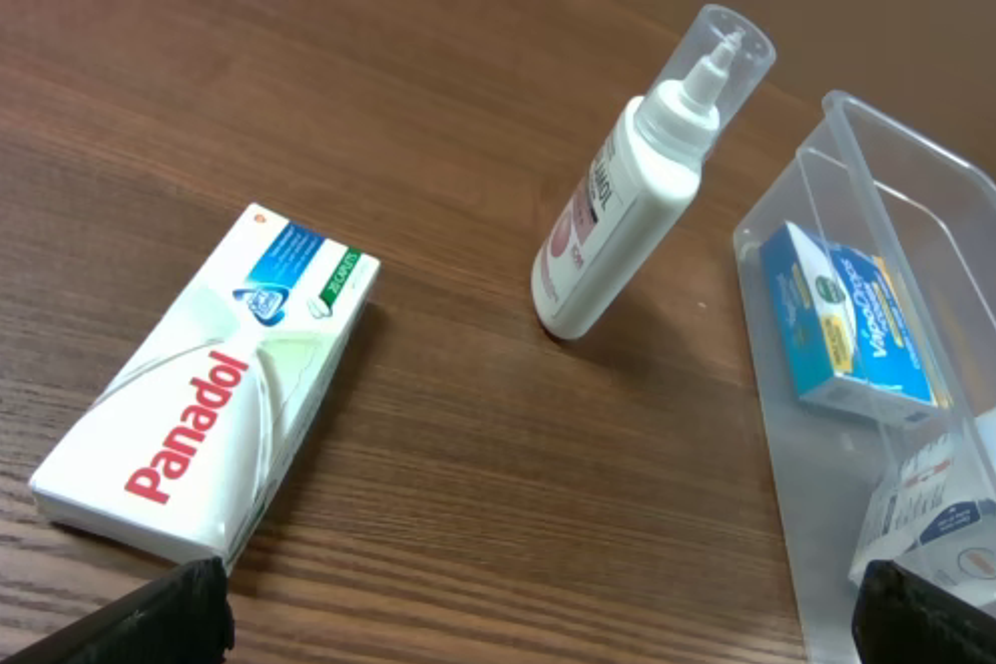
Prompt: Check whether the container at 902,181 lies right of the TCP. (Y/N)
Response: Y

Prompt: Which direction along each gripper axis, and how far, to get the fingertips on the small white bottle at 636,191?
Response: 3.2 cm to the right, 2.4 cm up, 16.6 cm forward

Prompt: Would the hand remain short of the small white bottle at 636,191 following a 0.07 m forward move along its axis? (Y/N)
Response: Y

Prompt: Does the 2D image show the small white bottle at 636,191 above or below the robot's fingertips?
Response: above

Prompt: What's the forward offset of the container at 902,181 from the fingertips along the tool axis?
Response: 31.5 cm

